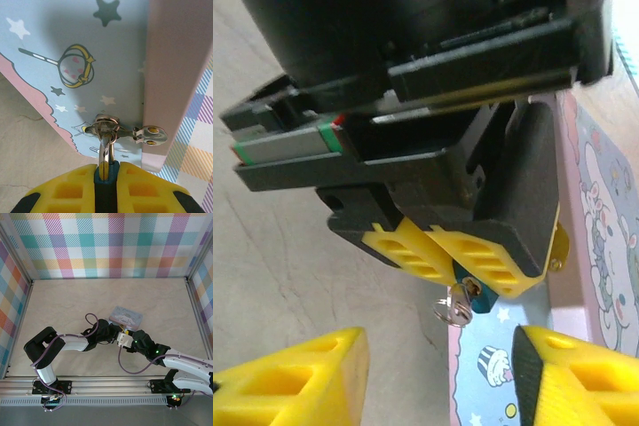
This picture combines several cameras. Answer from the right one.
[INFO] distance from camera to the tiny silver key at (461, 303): 0.120 m
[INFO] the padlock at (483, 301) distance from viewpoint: 0.127 m
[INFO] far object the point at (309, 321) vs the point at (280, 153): The point at (309, 321)
